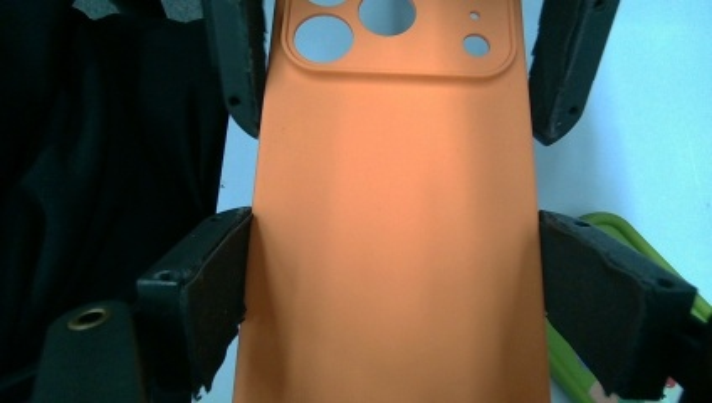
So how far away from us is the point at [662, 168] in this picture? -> 19.9 centimetres
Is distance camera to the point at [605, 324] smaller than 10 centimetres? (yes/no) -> yes
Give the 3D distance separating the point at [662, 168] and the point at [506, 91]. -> 17.0 centimetres
